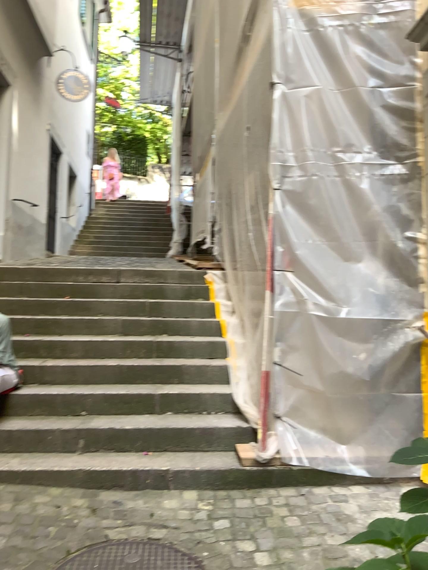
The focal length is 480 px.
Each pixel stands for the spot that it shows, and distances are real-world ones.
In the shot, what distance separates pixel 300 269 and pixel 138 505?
5.46 feet

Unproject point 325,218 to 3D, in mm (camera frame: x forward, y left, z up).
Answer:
(3055, -707, 417)

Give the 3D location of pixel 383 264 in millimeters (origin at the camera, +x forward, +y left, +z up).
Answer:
(2967, -1047, 114)

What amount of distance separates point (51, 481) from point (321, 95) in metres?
2.89

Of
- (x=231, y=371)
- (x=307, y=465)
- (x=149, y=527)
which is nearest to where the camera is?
(x=149, y=527)

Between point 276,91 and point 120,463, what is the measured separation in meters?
2.57

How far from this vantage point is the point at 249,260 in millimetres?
3797

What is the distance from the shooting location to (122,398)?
3465mm

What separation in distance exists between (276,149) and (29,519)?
2.56m

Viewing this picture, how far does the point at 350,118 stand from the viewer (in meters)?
3.06

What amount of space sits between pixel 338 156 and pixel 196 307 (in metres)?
2.32

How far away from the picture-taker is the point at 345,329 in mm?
2918

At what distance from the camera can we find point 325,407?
9.68 feet

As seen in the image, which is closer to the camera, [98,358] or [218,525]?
[218,525]

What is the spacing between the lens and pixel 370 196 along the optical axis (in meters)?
3.01

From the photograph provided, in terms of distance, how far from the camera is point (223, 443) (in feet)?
10.1

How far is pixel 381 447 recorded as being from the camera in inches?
113

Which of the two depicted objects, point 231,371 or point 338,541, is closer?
point 338,541

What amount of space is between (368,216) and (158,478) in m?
2.05

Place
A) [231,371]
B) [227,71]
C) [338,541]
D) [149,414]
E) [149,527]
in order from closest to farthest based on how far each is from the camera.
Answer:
1. [338,541]
2. [149,527]
3. [149,414]
4. [231,371]
5. [227,71]

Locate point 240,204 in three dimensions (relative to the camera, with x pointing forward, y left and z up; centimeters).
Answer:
(407, -22, 67)

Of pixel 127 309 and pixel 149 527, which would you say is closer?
pixel 149 527

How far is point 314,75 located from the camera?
122 inches
